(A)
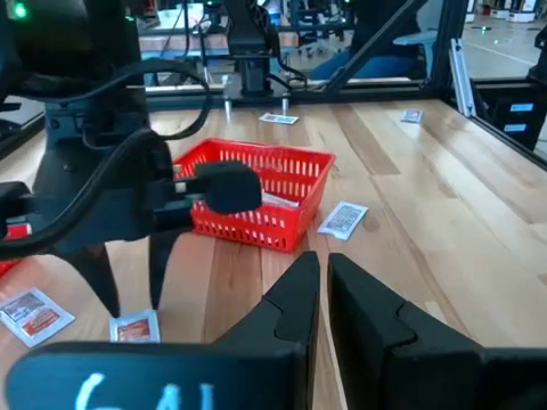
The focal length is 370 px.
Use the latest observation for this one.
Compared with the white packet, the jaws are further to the right in the image.
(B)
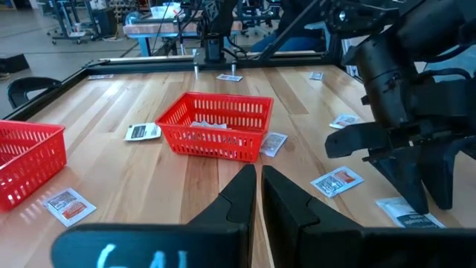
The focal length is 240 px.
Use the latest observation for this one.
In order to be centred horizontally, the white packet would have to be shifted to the right.
